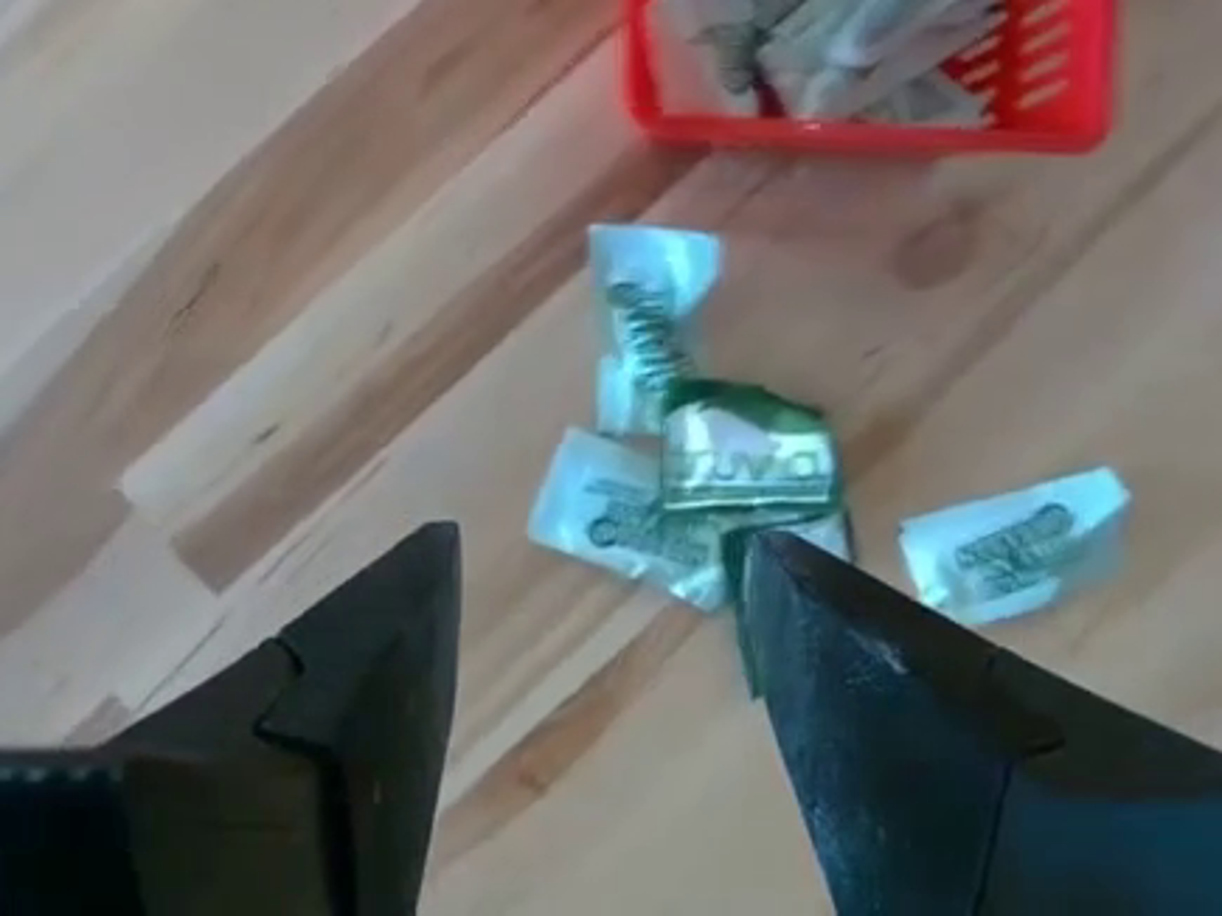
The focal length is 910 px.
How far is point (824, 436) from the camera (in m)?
0.255
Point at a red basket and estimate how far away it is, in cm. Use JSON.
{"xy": [1037, 68], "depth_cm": 22.9}
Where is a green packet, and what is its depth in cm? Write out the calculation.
Location: (748, 439)
Edge pixels: (665, 444), (833, 448)
Apparent span = √((833 - 665)² + (448 - 444)²) = 168 px
Actual span ≈ 4.7 cm
Distance from the camera = focal length × actual span / apparent span = 910 × 4.7 / 168 = 25.5 cm
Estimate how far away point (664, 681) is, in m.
0.262
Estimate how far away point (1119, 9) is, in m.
0.269
